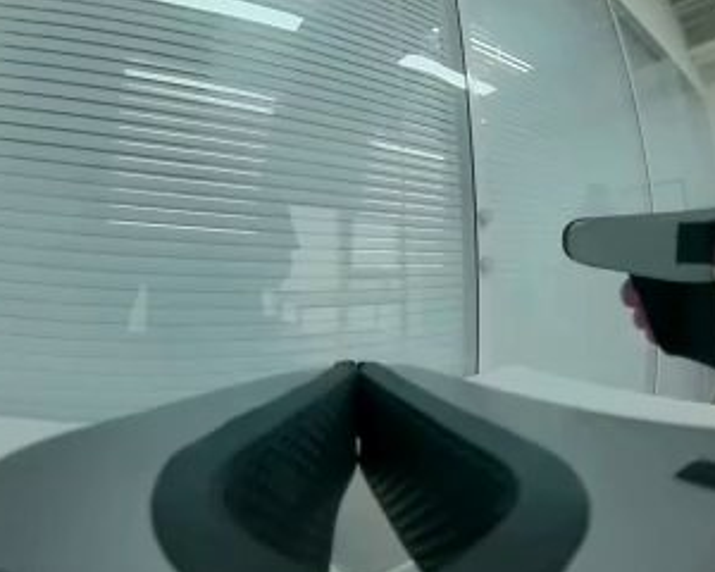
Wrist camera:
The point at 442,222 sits 663 mm from the camera.
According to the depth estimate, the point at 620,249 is 142 mm from the camera.
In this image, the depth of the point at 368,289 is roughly 596 mm.
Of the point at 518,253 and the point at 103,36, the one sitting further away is the point at 518,253.
